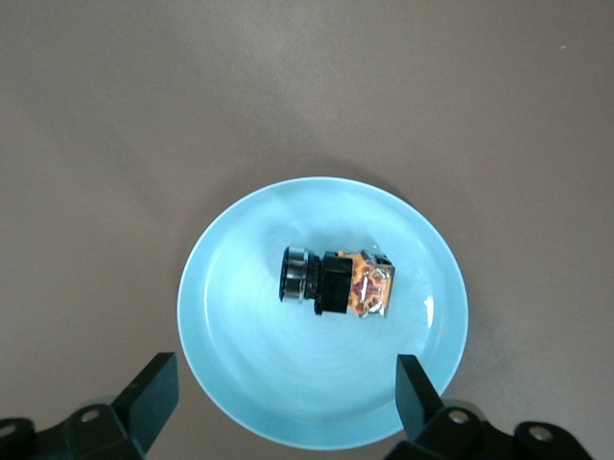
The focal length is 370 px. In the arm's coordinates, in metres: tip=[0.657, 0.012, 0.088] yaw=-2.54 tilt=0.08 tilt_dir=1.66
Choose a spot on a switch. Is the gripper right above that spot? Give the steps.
Switch: at (337, 284)
Where the gripper would land: (300, 304)
Offset right in the image ≈ 0.024 m
Offset up in the image ≈ 0.023 m
Image right, in the arm's axes = (cos(yaw), sin(yaw)) = (cos(-2.54), sin(-2.54)) = (-0.824, -0.566)
Image up, in the arm's axes = (-sin(yaw), cos(yaw)) = (0.566, -0.824)
Move = offset right * image right + offset up * image up = 0.024 * (-0.824, -0.566) + 0.023 * (0.566, -0.824) = (-0.007, -0.033) m
Goal = tip + move = (0.657, 0.012) + (-0.007, -0.033) = (0.650, -0.021) m
Length of the move = sqrt((-0.007)^2 + (-0.033)^2) = 0.034 m
Lined up (within 0.02 m)? 0.034 >= 0.02, so no
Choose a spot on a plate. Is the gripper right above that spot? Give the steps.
Plate: at (240, 382)
Where the gripper would land: (300, 304)
Offset right in the image ≈ -0.044 m
Offset up in the image ≈ -0.057 m
Image right, in the arm's axes = (cos(yaw), sin(yaw)) = (cos(-2.54), sin(-2.54)) = (-0.824, -0.566)
Image up, in the arm's axes = (-sin(yaw), cos(yaw)) = (0.566, -0.824)
Move = offset right * image right + offset up * image up = -0.044 * (-0.824, -0.566) + (-0.057) * (0.566, -0.824) = (0.004, 0.072) m
Goal = tip + move = (0.657, 0.012) + (0.004, 0.072) = (0.661, 0.084) m
Length of the move = sqrt(0.004^2 + 0.072^2) = 0.072 m
Lined up (within 0.02 m)? 0.072 >= 0.02, so no
